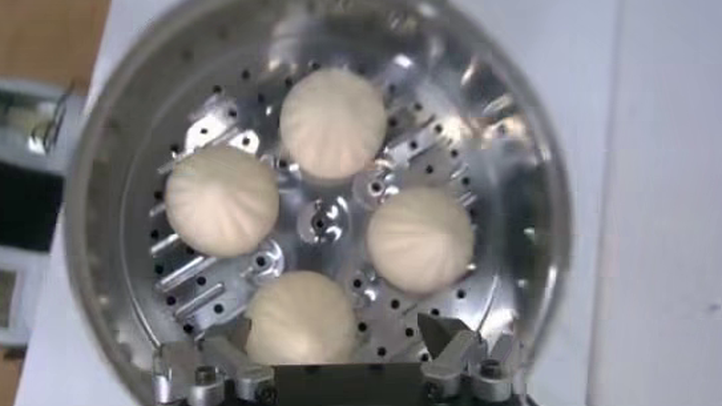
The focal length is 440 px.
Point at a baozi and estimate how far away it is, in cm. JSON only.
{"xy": [334, 121], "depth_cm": 28.7}
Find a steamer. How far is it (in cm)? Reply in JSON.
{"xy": [96, 217], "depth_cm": 26.6}
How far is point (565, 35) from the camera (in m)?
0.53
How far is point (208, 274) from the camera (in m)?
0.31
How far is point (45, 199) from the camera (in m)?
0.89
